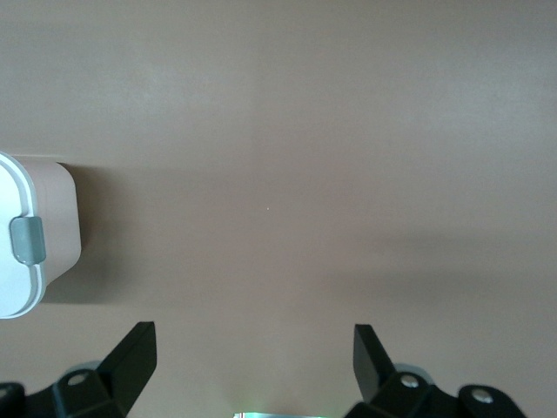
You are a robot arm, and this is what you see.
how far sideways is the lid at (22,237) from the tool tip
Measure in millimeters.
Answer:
321 mm to the left
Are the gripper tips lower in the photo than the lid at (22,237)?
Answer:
yes
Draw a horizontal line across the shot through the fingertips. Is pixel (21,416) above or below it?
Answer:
below
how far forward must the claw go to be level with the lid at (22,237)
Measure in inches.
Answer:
10.7 in
